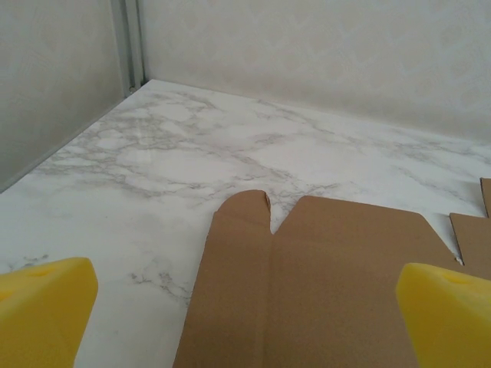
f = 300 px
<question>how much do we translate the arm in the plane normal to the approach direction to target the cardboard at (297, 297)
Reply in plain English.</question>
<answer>You'd go 35 mm right and 100 mm down.</answer>
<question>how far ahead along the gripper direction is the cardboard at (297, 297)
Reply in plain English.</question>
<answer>Still 75 mm.</answer>
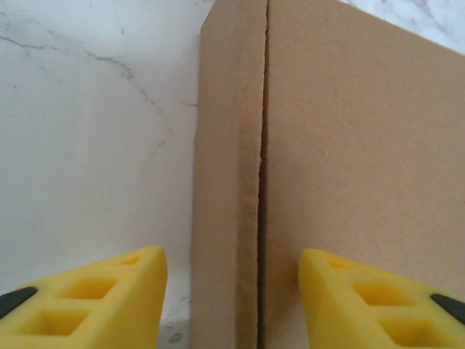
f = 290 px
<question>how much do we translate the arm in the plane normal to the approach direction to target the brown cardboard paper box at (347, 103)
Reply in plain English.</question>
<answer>You'd go 49 mm right and 38 mm up.</answer>
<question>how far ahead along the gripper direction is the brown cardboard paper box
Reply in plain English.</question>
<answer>Still 55 mm.</answer>
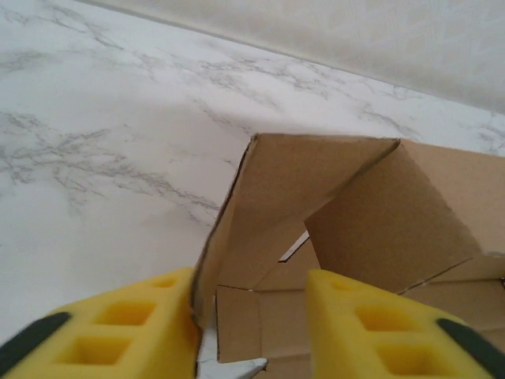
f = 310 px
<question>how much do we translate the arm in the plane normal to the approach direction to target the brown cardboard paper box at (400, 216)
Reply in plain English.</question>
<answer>You'd go 49 mm right and 14 mm up.</answer>
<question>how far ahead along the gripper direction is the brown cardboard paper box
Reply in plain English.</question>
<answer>Still 18 mm.</answer>
